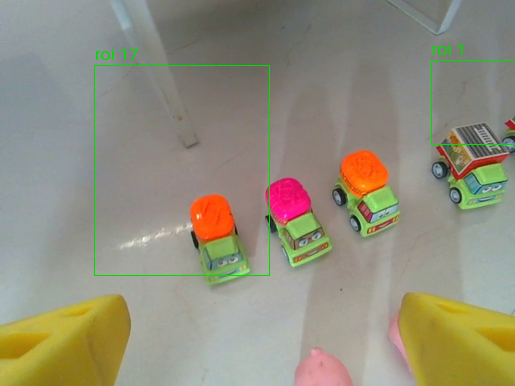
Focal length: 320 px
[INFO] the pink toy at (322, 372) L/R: right
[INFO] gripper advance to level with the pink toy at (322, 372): 0.032 metres
